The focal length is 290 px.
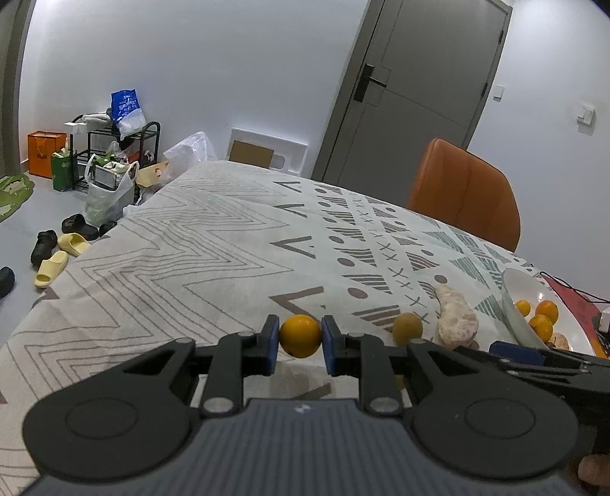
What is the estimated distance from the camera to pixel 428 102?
4.588 feet

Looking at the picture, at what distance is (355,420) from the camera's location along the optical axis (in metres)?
0.05

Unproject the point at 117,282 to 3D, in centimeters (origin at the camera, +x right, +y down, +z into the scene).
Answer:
(-13.4, 2.0, 17.4)

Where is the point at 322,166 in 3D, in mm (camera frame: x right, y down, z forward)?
(122, -531, 1645)

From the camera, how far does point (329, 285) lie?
23.7 centimetres

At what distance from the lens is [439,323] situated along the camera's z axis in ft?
0.77

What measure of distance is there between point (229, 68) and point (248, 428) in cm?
172.1

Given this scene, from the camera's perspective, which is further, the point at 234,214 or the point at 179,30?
the point at 179,30

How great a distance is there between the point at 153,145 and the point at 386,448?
75.12 inches

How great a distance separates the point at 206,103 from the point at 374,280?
1.60 m

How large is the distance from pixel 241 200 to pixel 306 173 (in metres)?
1.40

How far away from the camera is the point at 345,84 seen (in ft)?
4.52

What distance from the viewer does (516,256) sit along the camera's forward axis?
1.688 ft

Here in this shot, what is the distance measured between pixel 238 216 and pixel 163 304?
0.490 feet

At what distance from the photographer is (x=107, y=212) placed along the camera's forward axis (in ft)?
4.17

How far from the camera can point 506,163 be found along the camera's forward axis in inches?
45.94

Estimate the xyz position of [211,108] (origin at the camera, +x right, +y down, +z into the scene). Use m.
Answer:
(-0.536, -0.860, 1.447)

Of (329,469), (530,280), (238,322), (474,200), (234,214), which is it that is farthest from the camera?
(474,200)

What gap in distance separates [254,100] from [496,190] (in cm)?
132.2

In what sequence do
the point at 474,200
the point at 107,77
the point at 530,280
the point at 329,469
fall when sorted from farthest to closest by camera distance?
1. the point at 107,77
2. the point at 474,200
3. the point at 530,280
4. the point at 329,469

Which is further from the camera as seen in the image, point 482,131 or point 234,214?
point 482,131

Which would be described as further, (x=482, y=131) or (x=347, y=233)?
(x=482, y=131)

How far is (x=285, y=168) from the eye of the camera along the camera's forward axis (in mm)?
1631
